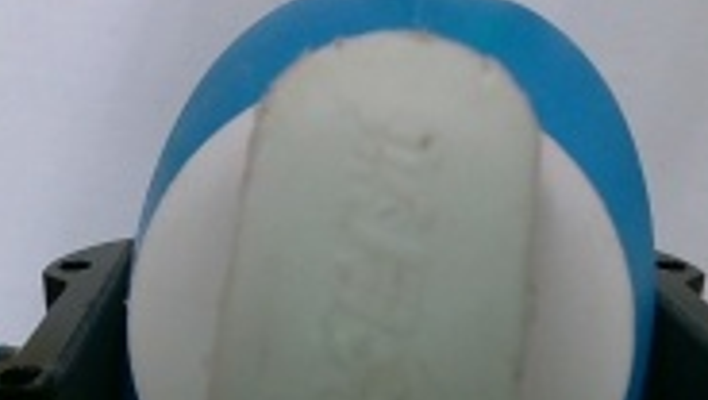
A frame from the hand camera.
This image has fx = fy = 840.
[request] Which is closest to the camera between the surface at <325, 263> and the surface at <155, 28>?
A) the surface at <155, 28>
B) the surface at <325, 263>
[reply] B)
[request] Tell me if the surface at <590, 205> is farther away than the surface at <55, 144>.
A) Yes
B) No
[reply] B)
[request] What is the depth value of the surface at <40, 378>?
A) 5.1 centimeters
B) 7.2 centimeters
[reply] B)
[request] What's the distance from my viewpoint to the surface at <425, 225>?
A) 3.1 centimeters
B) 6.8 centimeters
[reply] B)
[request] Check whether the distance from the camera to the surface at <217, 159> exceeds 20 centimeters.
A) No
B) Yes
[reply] A)
